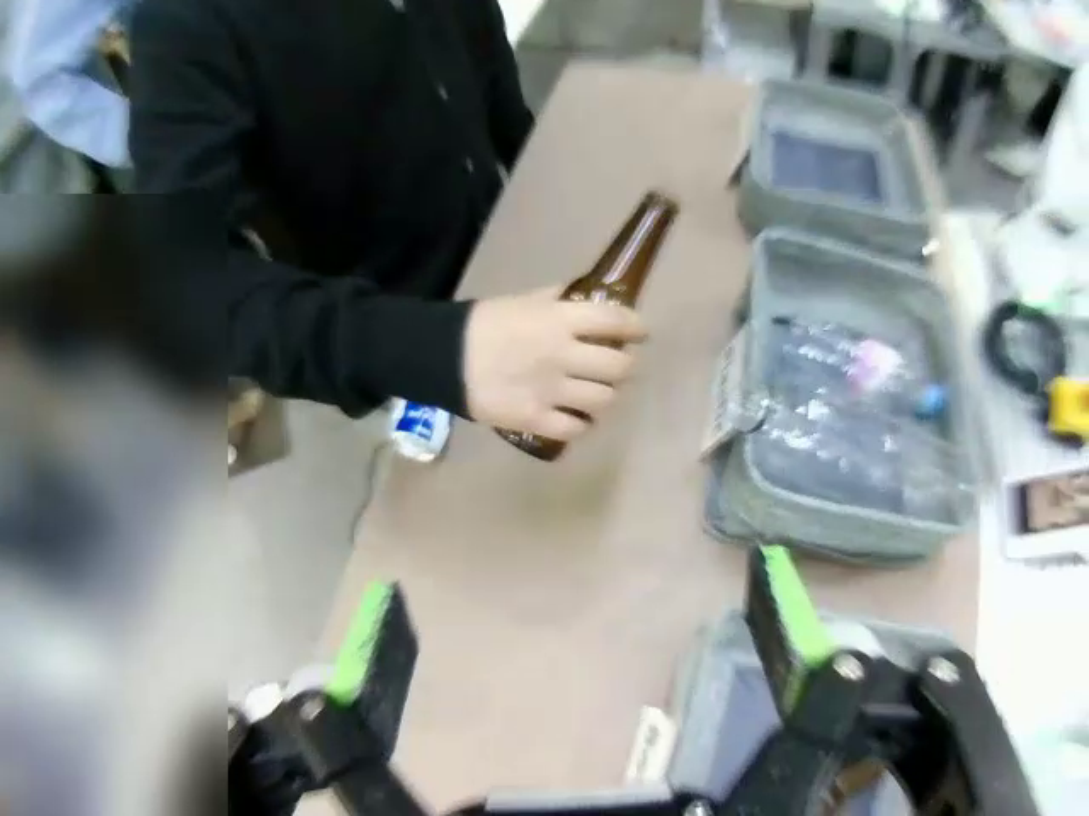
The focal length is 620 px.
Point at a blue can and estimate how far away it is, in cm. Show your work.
Pixel: (417, 429)
Edges: (391, 425), (448, 440)
Span in the image = √((448 - 391)² + (440 - 425)²) = 59 px
True span ≈ 5.6 cm
Depth = focal length · true span / span in the image = 620 · 5.6 / 59 = 58.8 cm
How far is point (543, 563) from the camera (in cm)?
53.4
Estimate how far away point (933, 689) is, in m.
0.081
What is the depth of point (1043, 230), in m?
0.653
